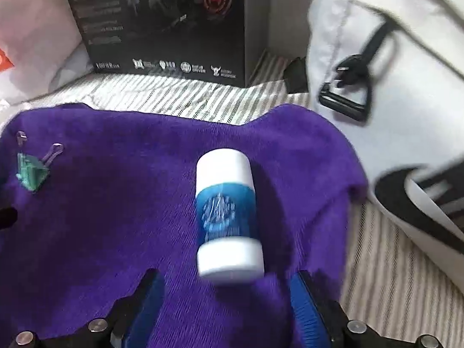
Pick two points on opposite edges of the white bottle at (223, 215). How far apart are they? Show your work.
Physical span ≈ 3.3 cm
Opposite edges: (197, 218), (255, 213)
Span in the image = √((255 - 197)² + (218 - 213)²) = 58 px
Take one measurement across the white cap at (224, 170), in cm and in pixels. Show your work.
Physical span ≈ 3.3 cm
Opposite edges: (196, 172), (250, 169)
Span in the image = √((250 - 196)² + (172 - 169)²) = 54 px
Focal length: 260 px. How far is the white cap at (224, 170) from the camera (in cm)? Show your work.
Distance = focal length × physical span / span in the image = 260 × 3.3 / 54 = 15.9 cm
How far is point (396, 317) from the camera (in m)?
0.140
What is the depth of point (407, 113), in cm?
10.9
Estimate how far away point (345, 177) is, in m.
0.142
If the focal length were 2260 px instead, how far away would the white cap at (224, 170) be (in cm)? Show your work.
Distance = focal length × physical span / span in the image = 2260 × 3.3 / 54 = 138.1 cm
